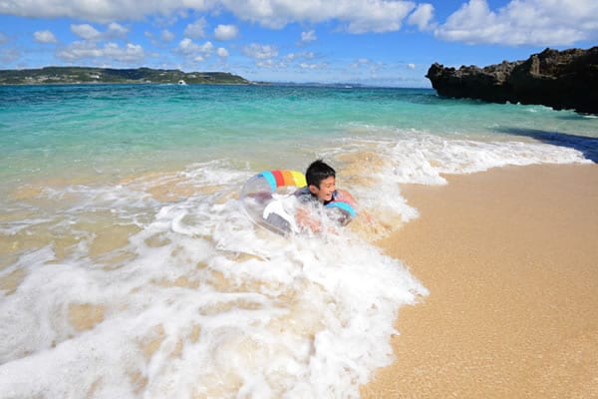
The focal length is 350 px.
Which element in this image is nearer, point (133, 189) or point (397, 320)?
point (397, 320)

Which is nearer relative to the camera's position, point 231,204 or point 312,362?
point 312,362

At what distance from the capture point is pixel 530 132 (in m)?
14.1

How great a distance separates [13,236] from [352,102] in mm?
29354

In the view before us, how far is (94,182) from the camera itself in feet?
21.4

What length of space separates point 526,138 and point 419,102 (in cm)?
2447

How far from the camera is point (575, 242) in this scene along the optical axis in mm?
4125

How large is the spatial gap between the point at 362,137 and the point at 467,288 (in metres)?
9.01

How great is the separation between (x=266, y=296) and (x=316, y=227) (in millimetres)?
1163

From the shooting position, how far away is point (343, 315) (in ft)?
9.38

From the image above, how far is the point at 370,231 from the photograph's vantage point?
4414mm

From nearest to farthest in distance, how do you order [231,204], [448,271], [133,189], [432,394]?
[432,394], [448,271], [231,204], [133,189]

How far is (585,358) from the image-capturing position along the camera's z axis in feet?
8.04

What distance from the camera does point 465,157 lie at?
27.5ft

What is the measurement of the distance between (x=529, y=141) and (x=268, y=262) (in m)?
11.7

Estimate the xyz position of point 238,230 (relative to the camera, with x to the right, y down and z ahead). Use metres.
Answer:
(-0.73, 0.38, 4.24)

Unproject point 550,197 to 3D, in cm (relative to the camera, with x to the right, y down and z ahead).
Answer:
(409, -4, 572)

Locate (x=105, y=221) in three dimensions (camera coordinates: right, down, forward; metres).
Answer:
(-2.59, 0.30, 4.71)

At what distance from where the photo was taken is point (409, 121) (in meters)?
17.2

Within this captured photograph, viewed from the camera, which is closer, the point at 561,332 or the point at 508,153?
the point at 561,332

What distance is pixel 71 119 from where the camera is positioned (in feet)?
50.2

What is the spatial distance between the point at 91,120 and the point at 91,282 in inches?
564

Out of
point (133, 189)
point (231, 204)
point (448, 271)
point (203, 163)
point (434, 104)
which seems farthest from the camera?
point (434, 104)
